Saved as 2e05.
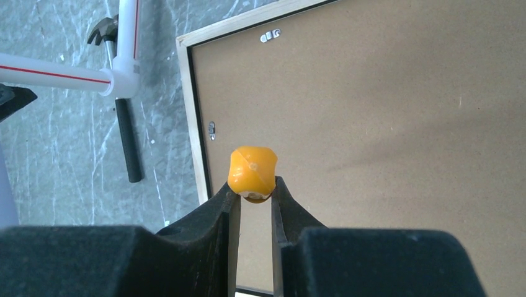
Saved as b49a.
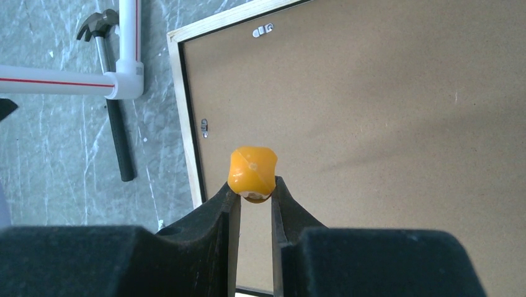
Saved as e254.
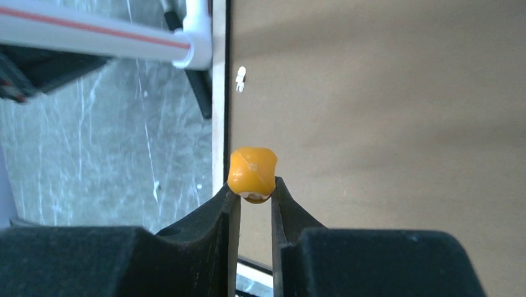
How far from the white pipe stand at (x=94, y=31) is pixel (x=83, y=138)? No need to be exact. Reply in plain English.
The Euclidean distance from pixel (x=83, y=138) to the white pipe stand at (x=94, y=31) measures 13 inches.
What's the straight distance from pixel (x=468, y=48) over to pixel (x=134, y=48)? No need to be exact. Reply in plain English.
The vector from pixel (x=468, y=48) to pixel (x=134, y=48) has a length of 9 inches.
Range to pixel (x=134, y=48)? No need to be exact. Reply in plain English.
Relative to the camera, pixel (x=134, y=48) sits at a depth of 8 inches.
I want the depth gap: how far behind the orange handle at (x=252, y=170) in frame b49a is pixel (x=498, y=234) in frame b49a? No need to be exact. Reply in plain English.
Subtracting the depth of the orange handle at (x=252, y=170) in frame b49a from that of pixel (x=498, y=234) in frame b49a gives 4 inches.
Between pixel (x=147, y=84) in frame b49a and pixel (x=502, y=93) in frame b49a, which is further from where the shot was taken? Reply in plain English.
Of pixel (x=502, y=93) in frame b49a and pixel (x=147, y=84) in frame b49a, the more remote from the camera is pixel (x=147, y=84) in frame b49a.
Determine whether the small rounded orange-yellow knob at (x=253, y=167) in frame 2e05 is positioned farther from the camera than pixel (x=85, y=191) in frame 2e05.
No
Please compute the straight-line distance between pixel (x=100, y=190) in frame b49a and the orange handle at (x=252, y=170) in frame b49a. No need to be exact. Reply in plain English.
The distance of pixel (x=100, y=190) in frame b49a from the orange handle at (x=252, y=170) in frame b49a is about 17 inches.
